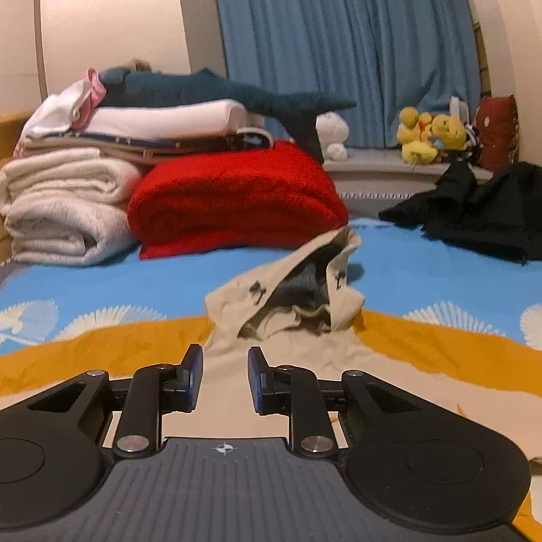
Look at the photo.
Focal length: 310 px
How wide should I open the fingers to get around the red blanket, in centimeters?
Looks like 25.7 centimeters.
